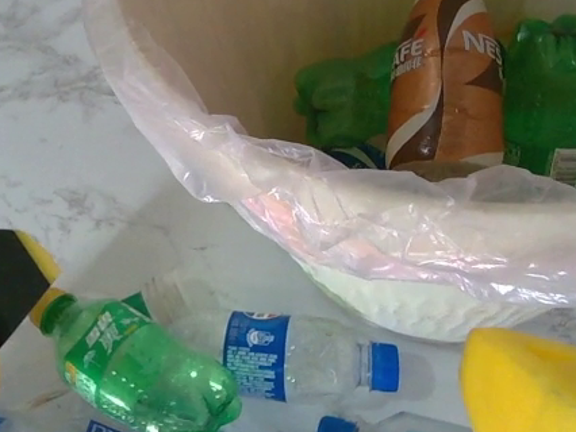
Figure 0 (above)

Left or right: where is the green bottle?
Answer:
Left
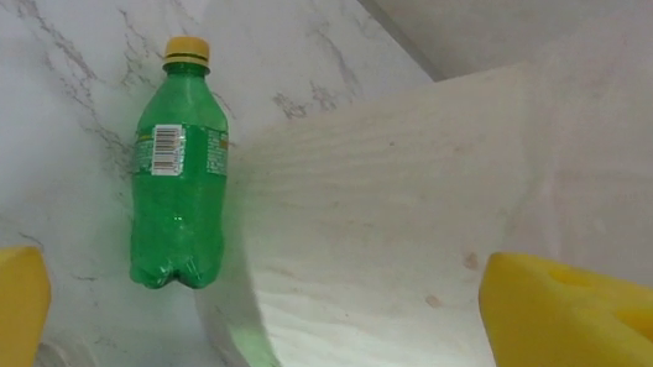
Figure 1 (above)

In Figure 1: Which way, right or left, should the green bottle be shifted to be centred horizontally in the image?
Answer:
Right
